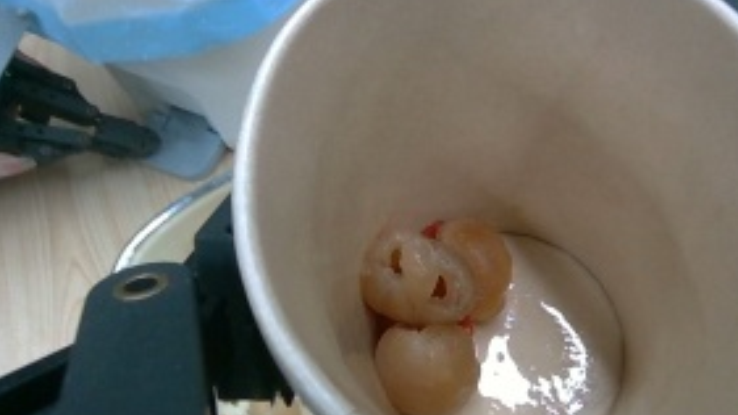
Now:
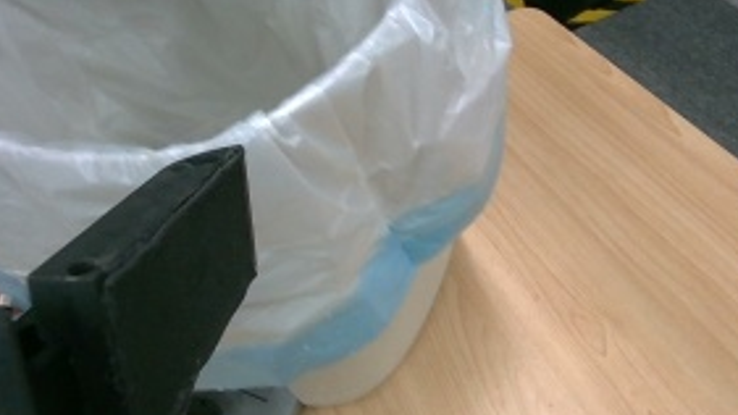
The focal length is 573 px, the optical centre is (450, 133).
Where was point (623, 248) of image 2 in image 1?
hidden
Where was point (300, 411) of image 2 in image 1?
[226, 154]
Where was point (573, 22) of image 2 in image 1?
out of view
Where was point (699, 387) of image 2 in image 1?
hidden
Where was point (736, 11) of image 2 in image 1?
out of view
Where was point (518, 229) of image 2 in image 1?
hidden
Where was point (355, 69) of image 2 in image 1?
out of view
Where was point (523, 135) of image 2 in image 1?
out of view
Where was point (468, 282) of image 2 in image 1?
hidden
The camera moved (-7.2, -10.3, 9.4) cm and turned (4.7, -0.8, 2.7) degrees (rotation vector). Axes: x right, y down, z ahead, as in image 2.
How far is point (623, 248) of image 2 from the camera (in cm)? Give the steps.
In image 1: hidden, so can't triangulate
Depth ~ 39.1 cm
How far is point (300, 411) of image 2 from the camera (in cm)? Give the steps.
In image 1: (226, 154)
Lens distortion: small
Corrected for the turn = (226, 154) rotated by (-4.7, 0.8, -2.7) degrees = (236, 211)
Disparity in y = 211 - 411 = -200 px
Pixels from centre = 211 - 133 = 78 px
Depth = (focal length * move down - pixels from centre * move ahead) / disparity = (573 * (-10.3) - 78 * 9.4) / (-200) = (-5901.9 - 733.2) / (-200) = -6635.1 / (-200) = 33.2 cm
